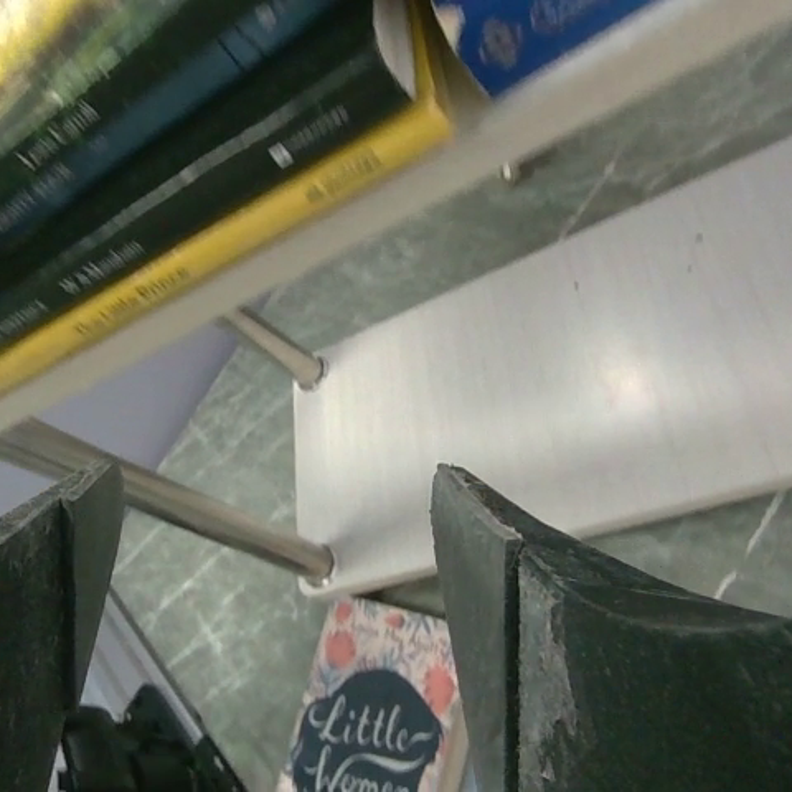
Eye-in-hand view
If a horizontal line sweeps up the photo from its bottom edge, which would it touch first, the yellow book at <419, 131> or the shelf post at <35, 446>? the shelf post
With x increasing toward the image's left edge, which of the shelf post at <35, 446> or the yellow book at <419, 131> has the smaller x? the yellow book
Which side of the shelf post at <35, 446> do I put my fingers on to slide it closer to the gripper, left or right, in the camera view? left
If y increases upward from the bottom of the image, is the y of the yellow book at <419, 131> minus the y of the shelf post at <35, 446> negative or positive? positive
